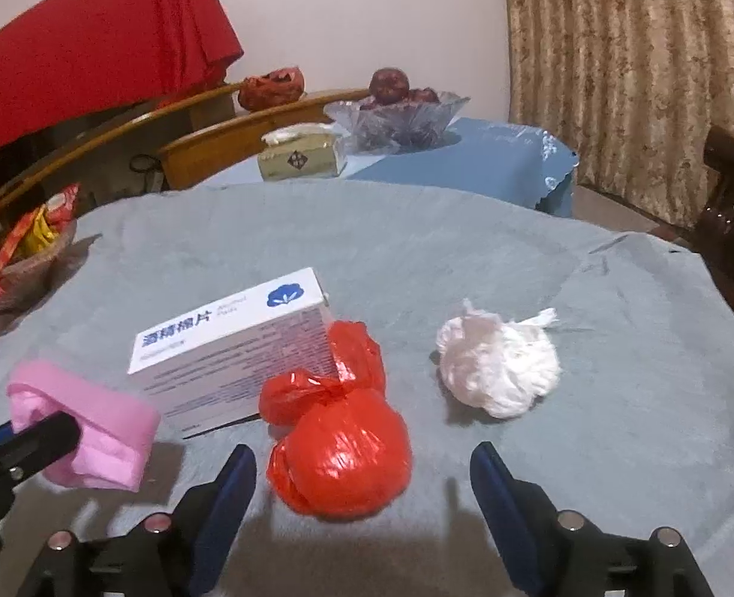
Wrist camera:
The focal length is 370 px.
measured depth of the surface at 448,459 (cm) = 14.9
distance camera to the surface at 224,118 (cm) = 119.2
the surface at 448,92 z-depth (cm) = 65.9
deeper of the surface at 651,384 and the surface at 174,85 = surface at 174,85
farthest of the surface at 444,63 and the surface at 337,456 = surface at 444,63
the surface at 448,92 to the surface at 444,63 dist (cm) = 145.1
